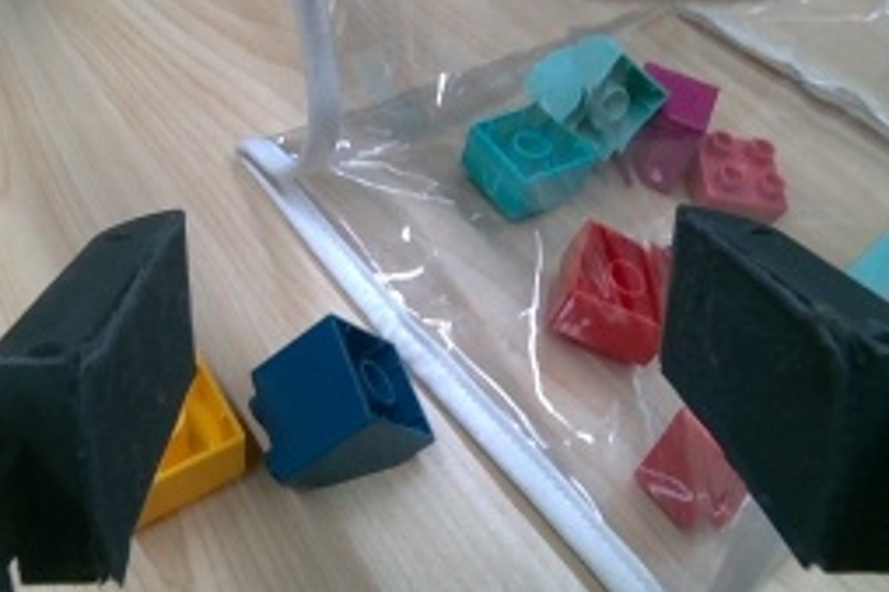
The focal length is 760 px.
Which horizontal direction in the frame leads the dark blue brick near x=337, y=401 to the orange-yellow brick near x=201, y=450?

left

Is the dark blue brick near x=337, y=401 broader than 25 millimeters? (yes/no)

Yes

